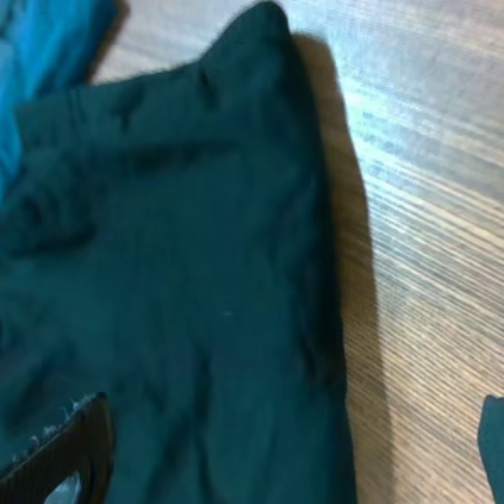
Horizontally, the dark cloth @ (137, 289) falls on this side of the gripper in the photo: left
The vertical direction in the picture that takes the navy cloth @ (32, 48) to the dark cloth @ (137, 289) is down.
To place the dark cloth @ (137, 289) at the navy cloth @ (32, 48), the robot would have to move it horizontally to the left in the image.
